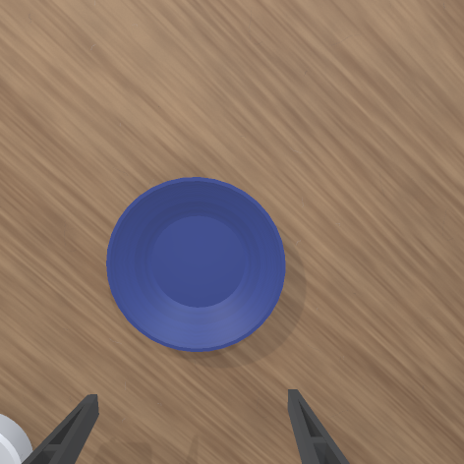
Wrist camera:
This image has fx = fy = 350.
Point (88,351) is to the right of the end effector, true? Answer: No.
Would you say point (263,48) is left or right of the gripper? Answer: right
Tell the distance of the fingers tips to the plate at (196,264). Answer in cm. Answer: 18.2
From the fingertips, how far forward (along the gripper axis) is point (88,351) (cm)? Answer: 18.6
